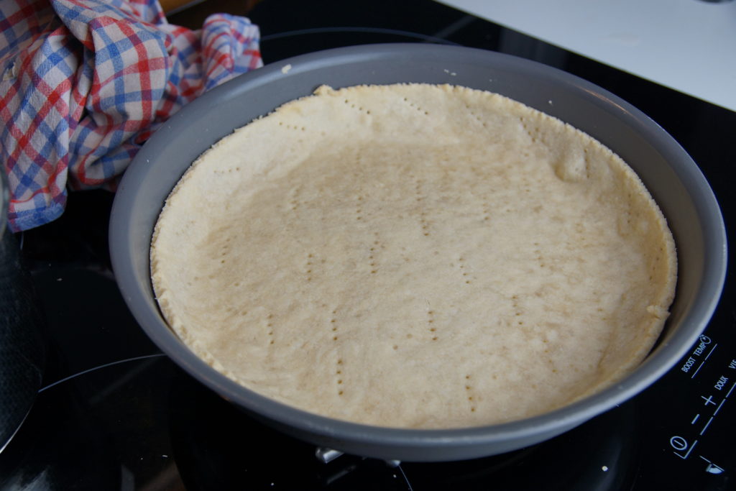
The pâte brisée dough at pixel (412, 257) lies at roughly fifty centimetres from the camera.
Point (67, 366) appears at a camera distance of forty-eight centimetres.
As far as I can tell, point (430, 333) is forty-six centimetres from the camera.
